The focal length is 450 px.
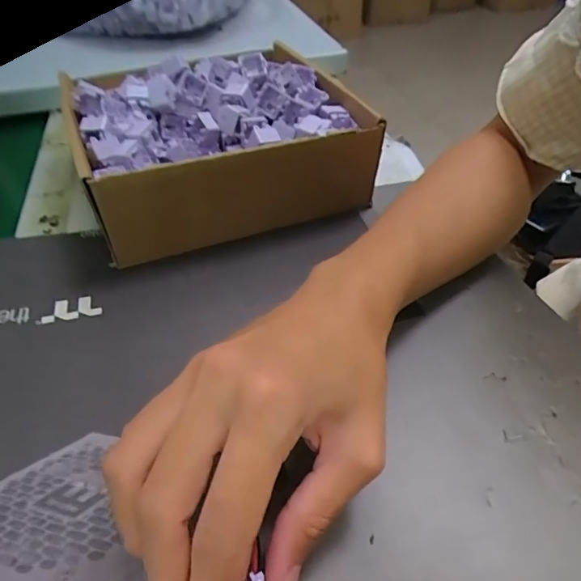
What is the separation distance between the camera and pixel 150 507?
0.467 ft

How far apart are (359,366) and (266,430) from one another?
53 mm

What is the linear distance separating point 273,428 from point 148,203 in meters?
0.187

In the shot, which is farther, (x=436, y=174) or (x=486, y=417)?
(x=436, y=174)

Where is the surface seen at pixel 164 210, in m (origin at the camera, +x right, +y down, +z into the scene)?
(-0.080, -0.051, 0.287)

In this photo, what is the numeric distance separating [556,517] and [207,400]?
0.539ft

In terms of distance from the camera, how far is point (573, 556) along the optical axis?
0.613ft

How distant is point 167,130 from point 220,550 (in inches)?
12.70

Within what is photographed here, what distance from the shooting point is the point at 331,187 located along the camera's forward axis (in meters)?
0.329

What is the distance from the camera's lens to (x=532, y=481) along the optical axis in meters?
0.208

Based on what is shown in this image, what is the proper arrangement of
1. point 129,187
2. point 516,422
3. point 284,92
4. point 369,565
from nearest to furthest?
point 369,565
point 516,422
point 129,187
point 284,92

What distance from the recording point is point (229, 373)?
15.6 centimetres

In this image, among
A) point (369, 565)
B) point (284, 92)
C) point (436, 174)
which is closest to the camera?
point (369, 565)

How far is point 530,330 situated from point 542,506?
110 millimetres

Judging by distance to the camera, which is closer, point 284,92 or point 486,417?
point 486,417

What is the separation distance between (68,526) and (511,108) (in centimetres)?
35.6

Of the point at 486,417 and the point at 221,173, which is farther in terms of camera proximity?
the point at 221,173

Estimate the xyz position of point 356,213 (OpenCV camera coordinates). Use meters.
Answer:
(0.052, -0.061, 0.355)

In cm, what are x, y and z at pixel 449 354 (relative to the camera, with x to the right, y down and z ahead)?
(9.2, 3.7, 26.0)

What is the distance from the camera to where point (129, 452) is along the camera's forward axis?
15.3 cm

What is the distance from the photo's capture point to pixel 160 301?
0.286 meters

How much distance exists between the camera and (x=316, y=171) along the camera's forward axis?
1.026 ft

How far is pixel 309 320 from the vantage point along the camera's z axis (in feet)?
0.607
